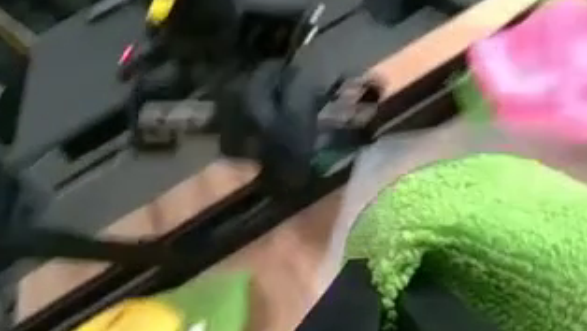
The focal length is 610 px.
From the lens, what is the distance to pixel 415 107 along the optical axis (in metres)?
0.72

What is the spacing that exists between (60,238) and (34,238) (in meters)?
0.03

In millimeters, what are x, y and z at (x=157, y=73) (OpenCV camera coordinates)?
(-88, -60, 407)

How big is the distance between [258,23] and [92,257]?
32.4 cm

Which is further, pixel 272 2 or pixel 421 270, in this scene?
pixel 272 2

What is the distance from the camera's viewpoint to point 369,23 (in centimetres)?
303.9

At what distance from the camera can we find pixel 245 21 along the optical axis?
431 mm

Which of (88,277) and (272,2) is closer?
(272,2)

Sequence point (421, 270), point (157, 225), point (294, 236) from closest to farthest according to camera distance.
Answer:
point (421, 270) → point (294, 236) → point (157, 225)

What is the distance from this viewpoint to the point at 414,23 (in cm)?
286.1

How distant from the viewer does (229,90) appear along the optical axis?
0.41 metres

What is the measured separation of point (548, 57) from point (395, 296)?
1.866 feet

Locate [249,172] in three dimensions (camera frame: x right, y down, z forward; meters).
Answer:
(-0.053, 0.010, 0.754)

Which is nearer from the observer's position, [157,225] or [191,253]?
[191,253]

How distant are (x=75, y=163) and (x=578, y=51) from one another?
0.76 m

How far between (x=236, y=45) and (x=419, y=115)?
12.45 inches

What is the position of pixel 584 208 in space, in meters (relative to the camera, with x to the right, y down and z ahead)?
(0.051, 0.007, 0.102)

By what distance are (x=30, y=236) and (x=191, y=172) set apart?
0.28m

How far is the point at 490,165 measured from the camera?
0.11m

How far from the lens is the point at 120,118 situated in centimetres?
98.0

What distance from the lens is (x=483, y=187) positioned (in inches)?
4.16

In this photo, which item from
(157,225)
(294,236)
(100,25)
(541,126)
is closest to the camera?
(541,126)

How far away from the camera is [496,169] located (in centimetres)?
11.0
